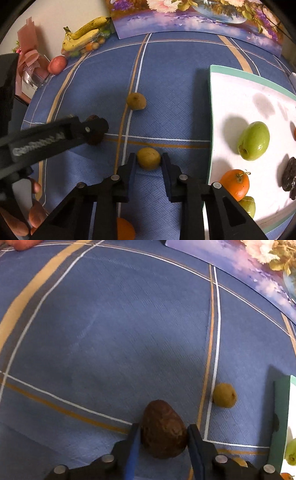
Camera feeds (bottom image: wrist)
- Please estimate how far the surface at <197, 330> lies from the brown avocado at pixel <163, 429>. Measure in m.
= 0.114
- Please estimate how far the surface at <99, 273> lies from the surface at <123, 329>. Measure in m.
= 0.090
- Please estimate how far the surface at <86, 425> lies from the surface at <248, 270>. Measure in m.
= 0.349
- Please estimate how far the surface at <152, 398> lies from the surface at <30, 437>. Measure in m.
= 0.112
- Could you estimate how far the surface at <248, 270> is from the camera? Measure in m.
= 0.233
